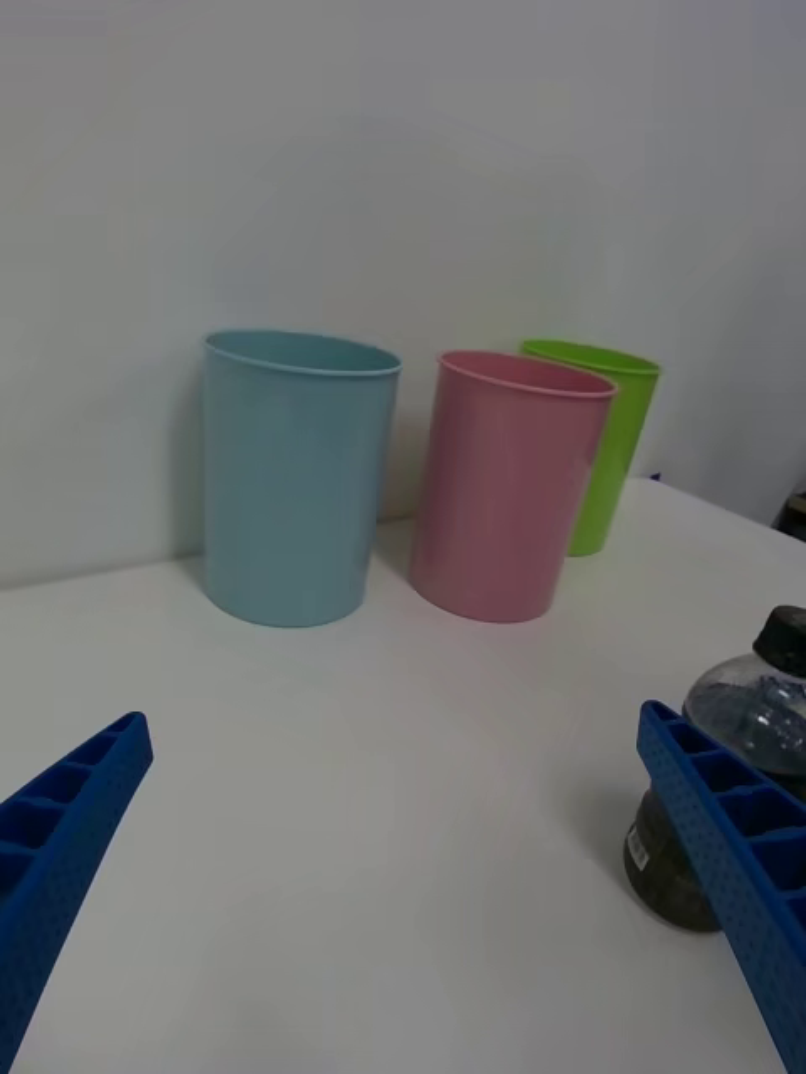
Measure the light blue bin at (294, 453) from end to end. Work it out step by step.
True span ≈ 24.7 cm
Endpoints: (276, 625), (305, 335)
Span in the image = √((305 − 276)² + (625 − 335)²) = 291 px
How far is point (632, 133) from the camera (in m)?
0.707
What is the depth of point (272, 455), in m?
0.464
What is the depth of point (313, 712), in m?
0.445
